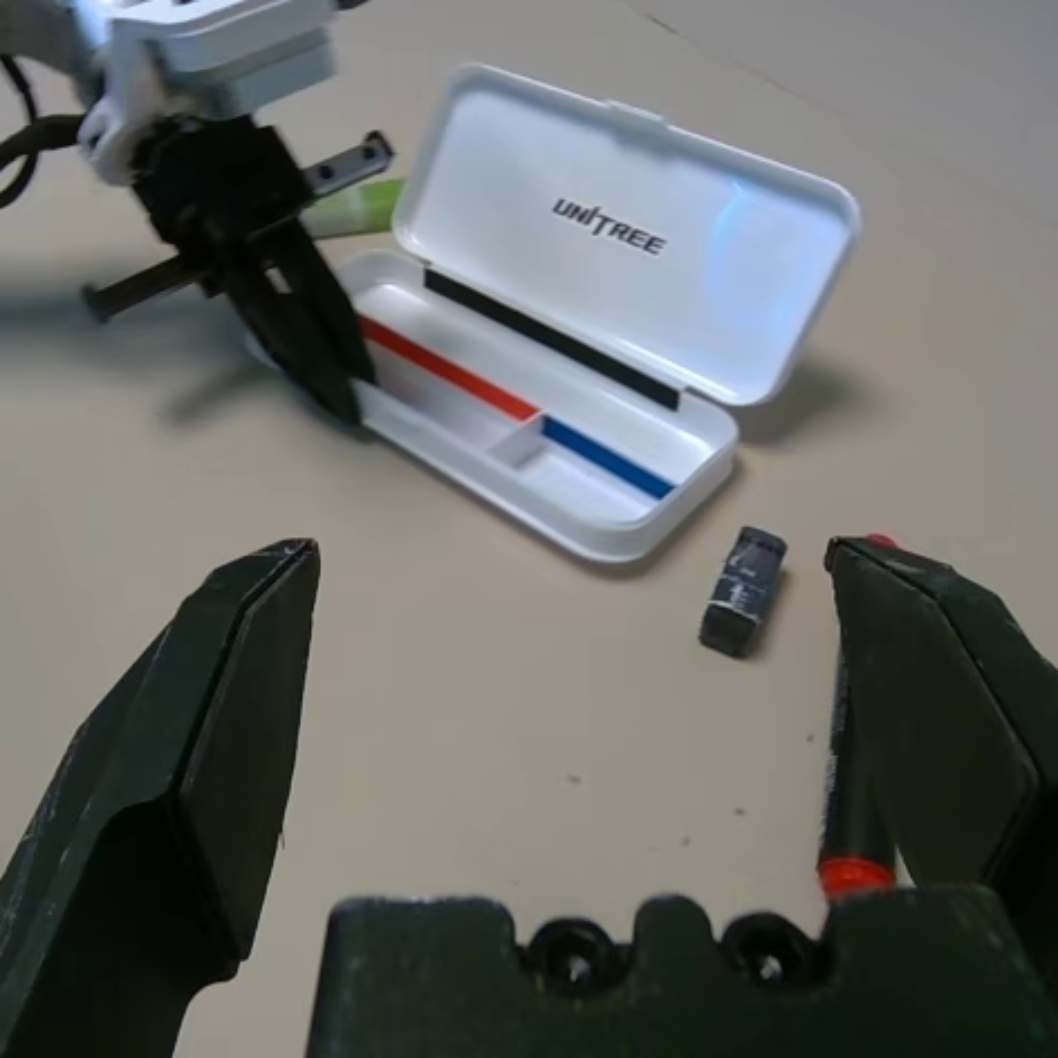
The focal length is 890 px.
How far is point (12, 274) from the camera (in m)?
0.402
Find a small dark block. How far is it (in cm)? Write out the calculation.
Pixel: (745, 590)
Edges: (718, 582), (772, 604)
Size in pixels = √((772 − 718)² + (604 − 582)²) = 58 px
True size ≈ 1.8 cm
Depth = focal length × true size ÷ size in pixels = 890 × 1.8 ÷ 58 = 27.6 cm
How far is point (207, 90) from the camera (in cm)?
28.5
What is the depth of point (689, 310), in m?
0.343
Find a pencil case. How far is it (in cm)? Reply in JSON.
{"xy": [574, 362], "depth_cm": 36.4}
